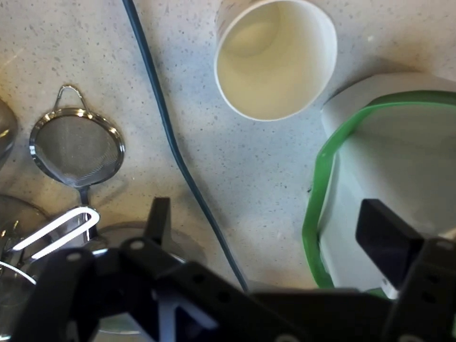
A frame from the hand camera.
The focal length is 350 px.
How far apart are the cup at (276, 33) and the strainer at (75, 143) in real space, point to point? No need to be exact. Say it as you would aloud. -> two hundred thirty-three millimetres
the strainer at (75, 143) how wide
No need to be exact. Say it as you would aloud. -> ninety-seven millimetres
